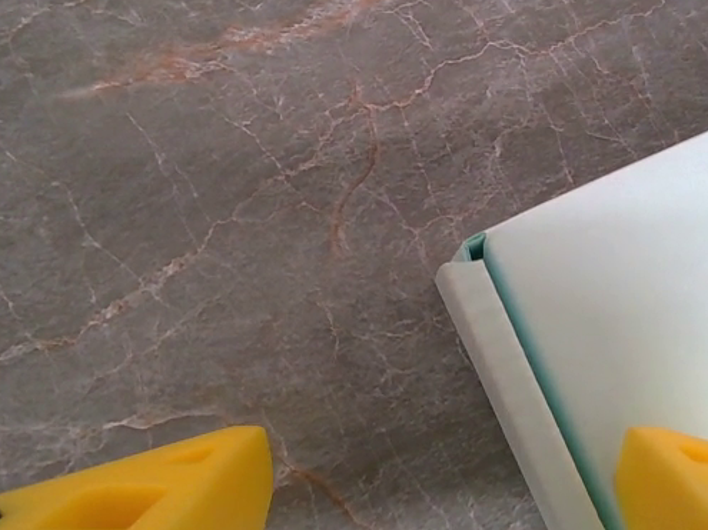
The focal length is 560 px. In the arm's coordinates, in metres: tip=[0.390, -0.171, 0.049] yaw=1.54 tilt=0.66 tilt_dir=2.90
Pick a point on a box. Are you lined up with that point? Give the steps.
Box: at (702, 287)
Spot straight below the gripper: (420, 425)
Error right in the picture ≈ 0.050 m
Error up in the picture ≈ 0.029 m
Picture right, in the arm's axes = (cos(yaw), sin(yaw)) = (cos(1.54), sin(1.54)) = (0.031, 1.000)
Picture up, in the arm's axes = (-sin(yaw), cos(yaw)) = (-1.000, 0.031)
Move = error right × picture right + error up × picture up = 0.050 × (0.031, 1.000) + 0.029 × (-1.000, 0.031) = (-0.027, 0.051) m
Goal = tip + move = (0.390, -0.171) + (-0.027, 0.051) = (0.363, -0.120) m
Length of the move = √((-0.027)² + 0.051²) = 0.058 m
Lined up (within 0.02 m)? 0.058 ≥ 0.02, so no
